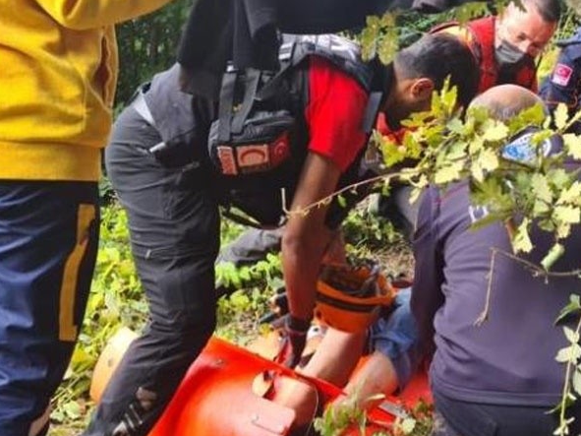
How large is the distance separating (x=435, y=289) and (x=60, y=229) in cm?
103

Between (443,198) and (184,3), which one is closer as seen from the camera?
(443,198)

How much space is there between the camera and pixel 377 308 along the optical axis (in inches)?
150

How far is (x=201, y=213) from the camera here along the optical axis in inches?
133

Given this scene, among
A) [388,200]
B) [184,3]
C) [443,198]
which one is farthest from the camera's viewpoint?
[184,3]

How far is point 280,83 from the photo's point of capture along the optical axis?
3.24 m

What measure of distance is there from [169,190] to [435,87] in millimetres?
931

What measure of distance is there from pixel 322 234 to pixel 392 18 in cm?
87

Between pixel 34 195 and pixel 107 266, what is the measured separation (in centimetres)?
341

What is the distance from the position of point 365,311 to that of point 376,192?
0.96 meters

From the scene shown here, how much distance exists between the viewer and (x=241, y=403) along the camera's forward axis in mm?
3409

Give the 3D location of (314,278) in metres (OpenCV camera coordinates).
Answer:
(0.07, 0.19, 3.47)

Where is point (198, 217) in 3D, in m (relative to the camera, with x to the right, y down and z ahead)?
(-0.27, 0.00, 3.38)

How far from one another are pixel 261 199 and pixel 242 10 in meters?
0.66

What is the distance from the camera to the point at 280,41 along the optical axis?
322cm

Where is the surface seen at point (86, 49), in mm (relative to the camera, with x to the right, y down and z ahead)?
(-493, -408, 2803)

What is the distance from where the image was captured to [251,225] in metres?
3.70

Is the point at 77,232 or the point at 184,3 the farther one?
the point at 184,3

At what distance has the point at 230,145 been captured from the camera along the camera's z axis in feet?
10.6

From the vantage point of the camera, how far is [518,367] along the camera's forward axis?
104 inches

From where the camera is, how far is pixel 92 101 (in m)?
2.77

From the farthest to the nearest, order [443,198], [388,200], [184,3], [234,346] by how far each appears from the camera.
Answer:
[184,3]
[388,200]
[234,346]
[443,198]

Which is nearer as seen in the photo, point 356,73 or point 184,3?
point 356,73
